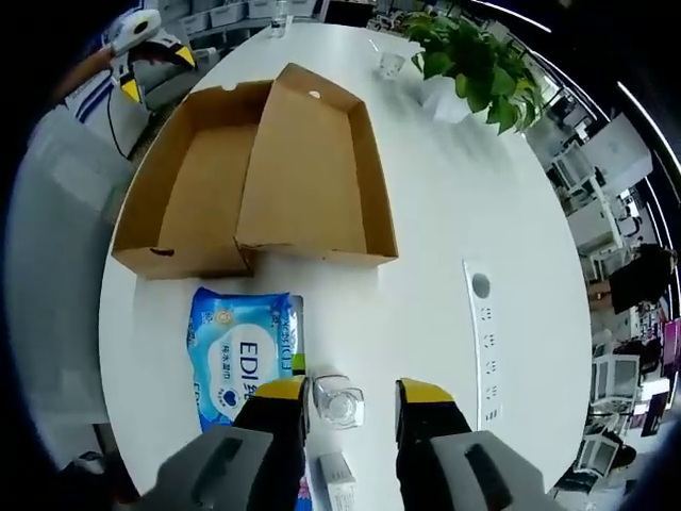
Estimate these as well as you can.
**Question:** Tell me if point (273, 275) is beyond 400 mm from the camera.
1: Yes
2: No
**Answer:** 2

**Question:** I want to know how far point (358, 174) is from the camera.
1: 168 mm
2: 297 mm
**Answer:** 2

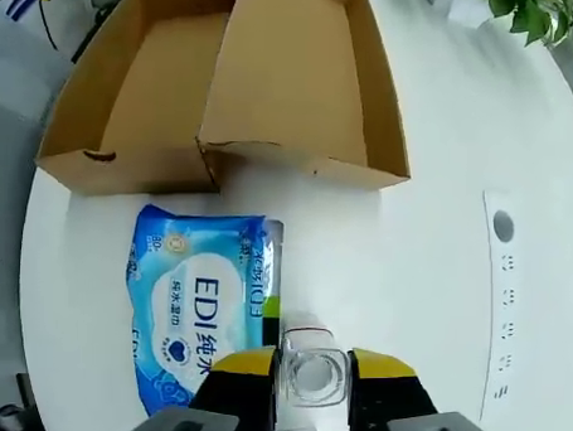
**Question:** Tell me if the wipes pack at (199, 304) is beyond 300 mm from the camera.
1: No
2: Yes
**Answer:** 1

**Question:** I want to know how far point (202, 213) is from the camera.
1: 115 mm
2: 455 mm
3: 906 mm
4: 229 mm
**Answer:** 4

